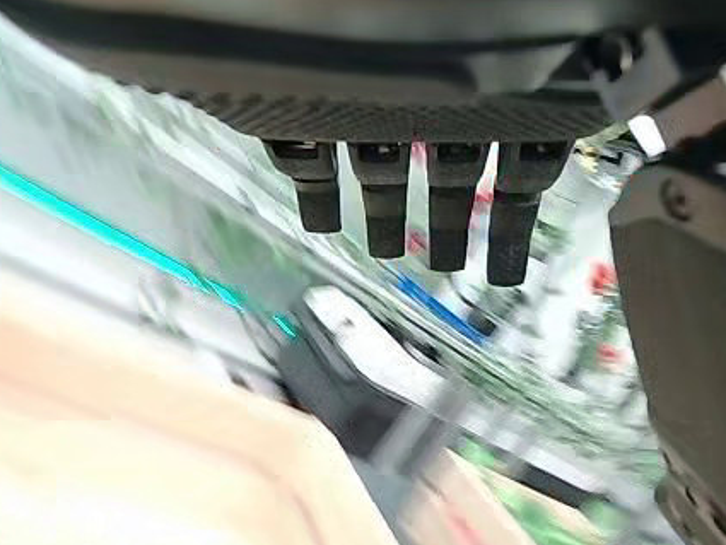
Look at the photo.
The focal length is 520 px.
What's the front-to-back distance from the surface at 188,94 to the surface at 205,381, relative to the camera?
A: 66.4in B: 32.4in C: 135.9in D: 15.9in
D
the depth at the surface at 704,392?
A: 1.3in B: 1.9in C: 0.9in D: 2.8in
D
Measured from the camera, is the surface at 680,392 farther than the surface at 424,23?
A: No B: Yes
B
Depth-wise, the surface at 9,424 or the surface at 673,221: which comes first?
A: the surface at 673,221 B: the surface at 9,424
A
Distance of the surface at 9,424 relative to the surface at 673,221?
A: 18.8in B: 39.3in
A
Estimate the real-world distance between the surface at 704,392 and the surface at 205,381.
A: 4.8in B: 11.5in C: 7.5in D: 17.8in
D
